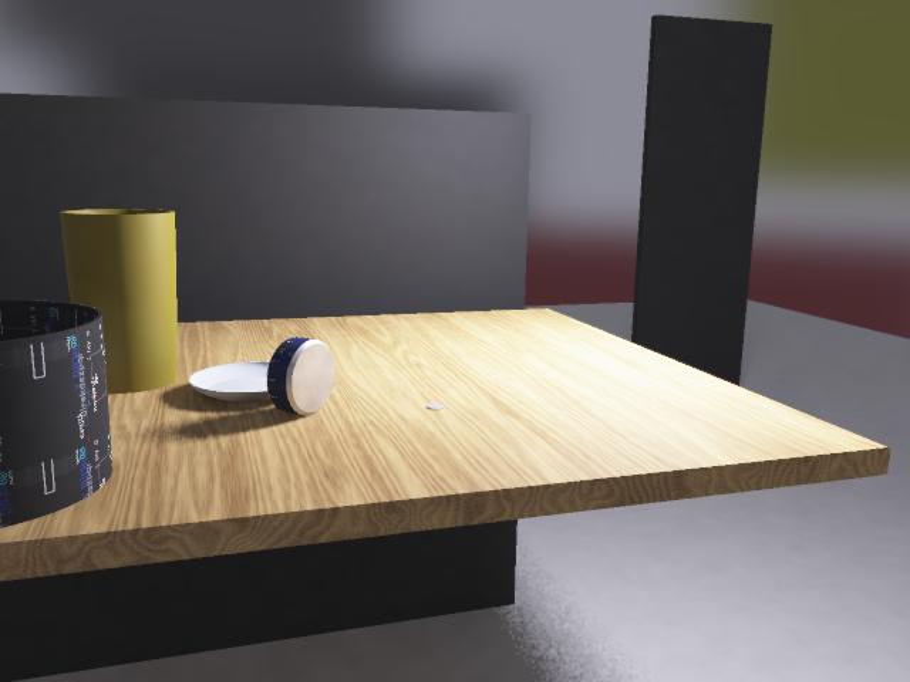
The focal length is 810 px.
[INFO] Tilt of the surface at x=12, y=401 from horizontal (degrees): 90
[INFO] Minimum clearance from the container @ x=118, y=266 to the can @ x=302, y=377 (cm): 19.2
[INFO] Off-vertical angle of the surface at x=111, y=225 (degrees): 1
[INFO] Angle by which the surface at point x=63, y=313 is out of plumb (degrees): 0
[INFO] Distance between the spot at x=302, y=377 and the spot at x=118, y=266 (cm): 26.5
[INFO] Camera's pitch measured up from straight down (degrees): 78
